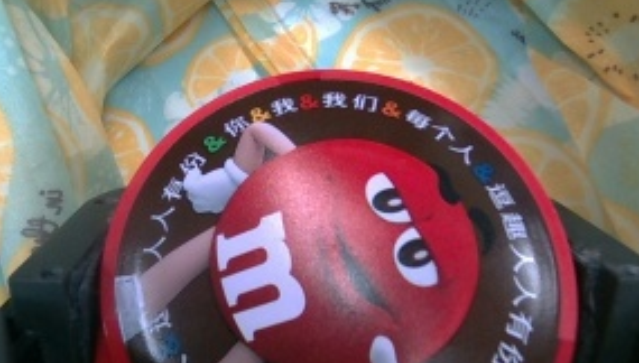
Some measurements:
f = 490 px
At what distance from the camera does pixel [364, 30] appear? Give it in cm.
Estimated at 17.3 cm.
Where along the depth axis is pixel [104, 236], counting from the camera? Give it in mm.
Looks like 75 mm.
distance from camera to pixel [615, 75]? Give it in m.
I'd estimate 0.148 m.
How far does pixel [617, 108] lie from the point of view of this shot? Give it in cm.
About 14.0 cm from the camera.
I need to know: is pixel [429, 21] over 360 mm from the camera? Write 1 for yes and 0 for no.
0
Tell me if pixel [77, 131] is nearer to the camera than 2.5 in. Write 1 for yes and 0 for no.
0
